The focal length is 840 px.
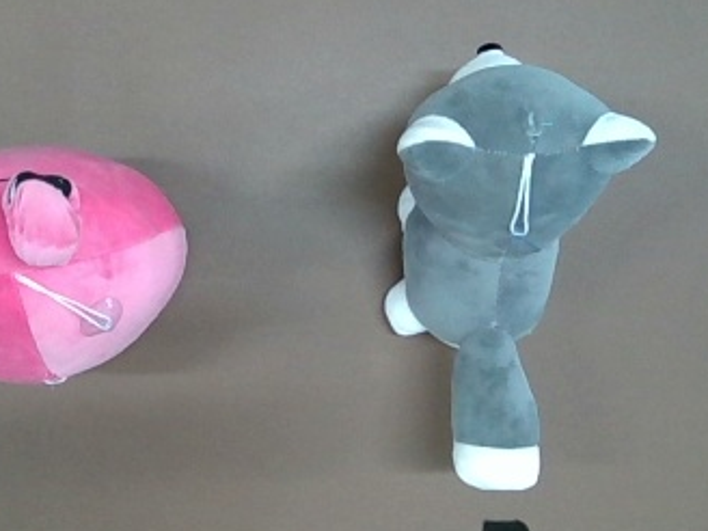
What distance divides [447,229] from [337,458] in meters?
0.211

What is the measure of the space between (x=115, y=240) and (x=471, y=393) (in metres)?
0.235

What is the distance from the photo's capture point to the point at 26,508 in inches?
23.60

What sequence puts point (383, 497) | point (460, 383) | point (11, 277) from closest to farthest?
point (11, 277) → point (460, 383) → point (383, 497)

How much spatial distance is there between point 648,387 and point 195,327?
0.338 m

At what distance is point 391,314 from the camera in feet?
1.992

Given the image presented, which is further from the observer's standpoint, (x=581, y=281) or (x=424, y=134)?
(x=581, y=281)

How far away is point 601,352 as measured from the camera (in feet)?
2.076

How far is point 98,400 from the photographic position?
23.59 inches

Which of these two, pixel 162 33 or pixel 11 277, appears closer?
pixel 11 277

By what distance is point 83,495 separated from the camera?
603 mm

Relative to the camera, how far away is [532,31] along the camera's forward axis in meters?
0.608

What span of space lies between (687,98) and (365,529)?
1.297 feet

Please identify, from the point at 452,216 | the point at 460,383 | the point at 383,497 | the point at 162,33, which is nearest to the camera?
the point at 452,216

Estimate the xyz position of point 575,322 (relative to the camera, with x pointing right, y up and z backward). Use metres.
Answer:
(0.161, -0.042, -0.629)

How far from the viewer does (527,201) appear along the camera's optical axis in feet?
1.539

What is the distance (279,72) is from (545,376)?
0.295 m

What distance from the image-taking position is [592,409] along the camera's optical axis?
635 mm

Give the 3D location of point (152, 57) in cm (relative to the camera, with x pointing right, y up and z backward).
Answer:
(-14.4, 14.9, -58.2)

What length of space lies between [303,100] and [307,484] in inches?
11.05

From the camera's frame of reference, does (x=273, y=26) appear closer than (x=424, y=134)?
No

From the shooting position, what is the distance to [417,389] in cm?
62.2

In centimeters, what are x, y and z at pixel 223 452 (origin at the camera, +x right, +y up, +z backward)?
(-9.6, -13.7, -61.1)
